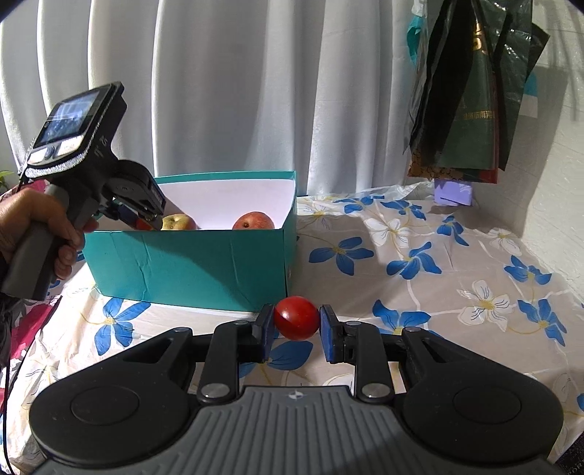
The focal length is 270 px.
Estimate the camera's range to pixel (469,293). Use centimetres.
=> 32.4cm.
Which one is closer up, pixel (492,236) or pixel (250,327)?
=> Pixel (250,327).
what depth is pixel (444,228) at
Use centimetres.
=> 45.9cm.
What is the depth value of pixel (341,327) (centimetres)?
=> 9.9cm.
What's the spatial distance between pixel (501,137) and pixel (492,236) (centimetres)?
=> 22.5cm.
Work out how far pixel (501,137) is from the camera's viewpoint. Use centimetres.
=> 30.8cm.
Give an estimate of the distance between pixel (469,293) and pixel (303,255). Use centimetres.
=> 25.5cm.
